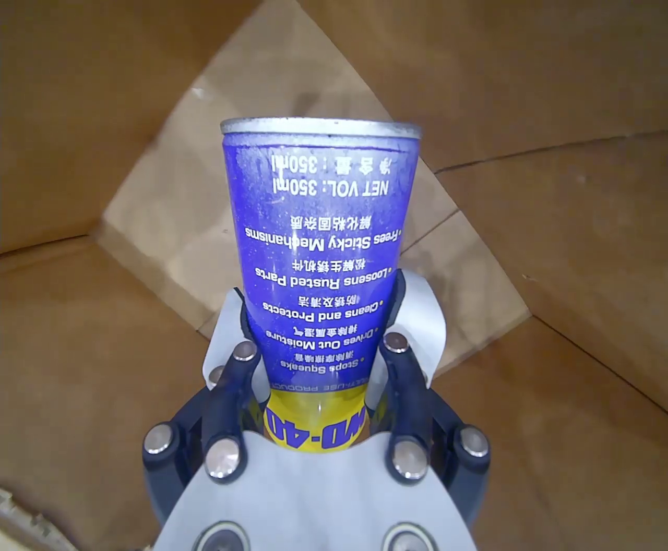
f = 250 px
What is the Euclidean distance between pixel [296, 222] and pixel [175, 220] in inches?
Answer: 6.5 inches
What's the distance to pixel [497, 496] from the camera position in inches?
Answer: 5.3 inches
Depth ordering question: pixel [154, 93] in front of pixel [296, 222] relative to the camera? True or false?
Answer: false
